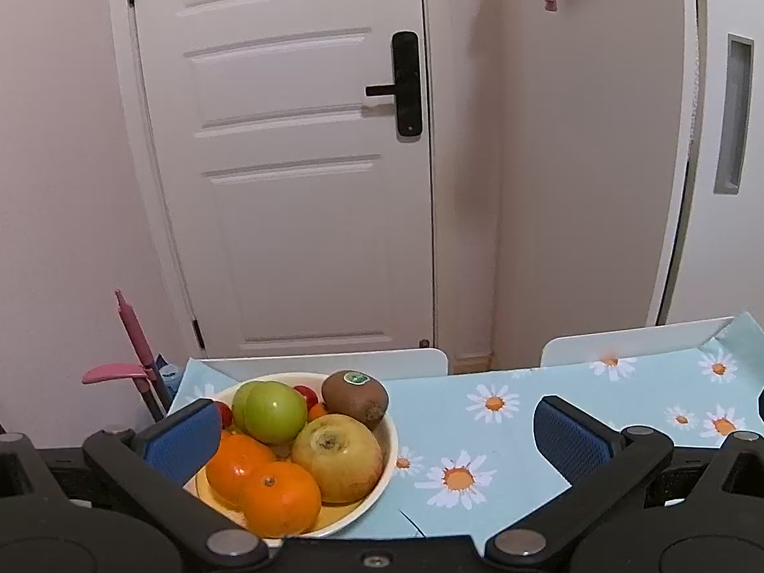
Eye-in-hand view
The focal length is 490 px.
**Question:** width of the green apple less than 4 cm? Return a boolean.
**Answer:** false

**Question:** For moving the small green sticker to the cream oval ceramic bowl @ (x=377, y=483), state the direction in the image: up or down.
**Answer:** down

